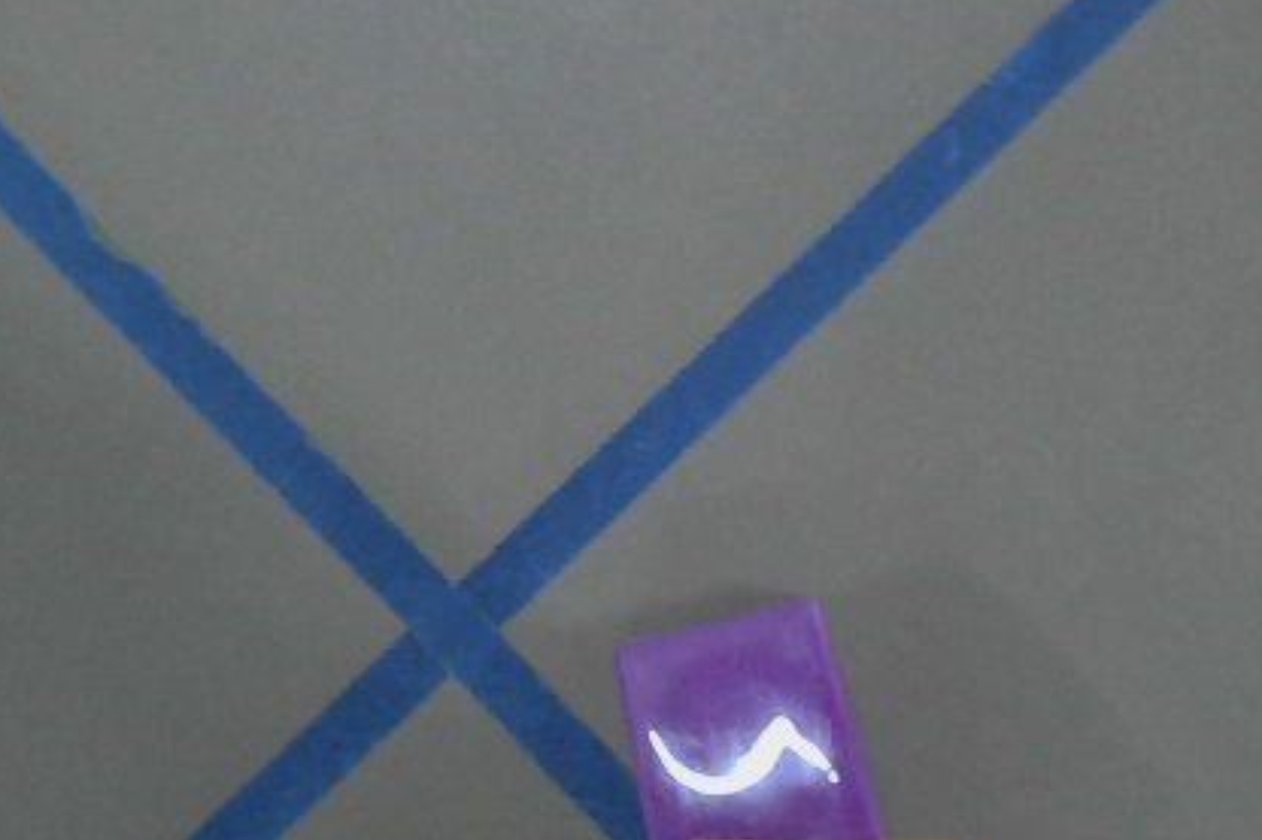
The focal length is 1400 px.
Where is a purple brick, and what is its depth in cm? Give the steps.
Position in the image: (732, 702)
Edges: (638, 776), (852, 719)
Size in pixels = √((852 − 638)² + (776 − 719)²) = 221 px
True size ≈ 3.1 cm
Depth = focal length × true size / size in pixels = 1400 × 3.1 / 221 = 19.6 cm
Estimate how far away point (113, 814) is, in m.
0.226
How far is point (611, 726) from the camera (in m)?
0.224
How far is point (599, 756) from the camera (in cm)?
22.4
